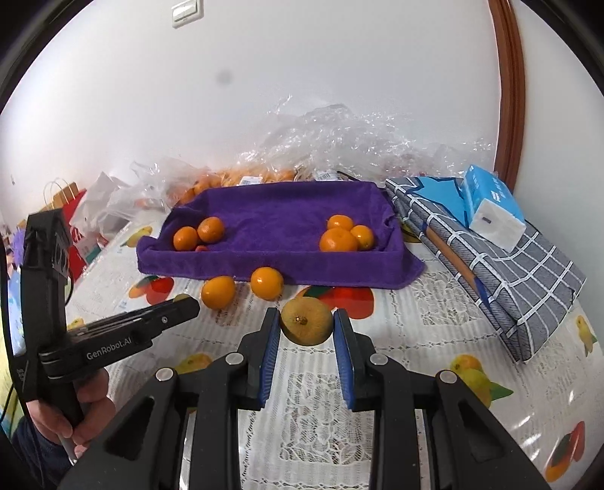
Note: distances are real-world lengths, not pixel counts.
**Question:** How far is pixel (145, 300) located from pixel (364, 444)? Reply in plain English.
**Answer:** The real-world distance between pixel (145, 300) and pixel (364, 444) is approximately 29.3 cm.

**Question:** Would you say pixel (364, 444) is behind pixel (352, 80), depth-wise, from the camera's view? Return a boolean.
**Answer:** false

**Question:** Is pixel (241, 423) less than 6 cm out from the lens? Return a boolean.
**Answer:** false

**Question:** Distance from camera: which is greater, pixel (490, 286) or pixel (360, 352)? Reply in plain English.
**Answer:** Comparing how far pixel (490, 286) and pixel (360, 352) are from the camera, the farther is pixel (490, 286).

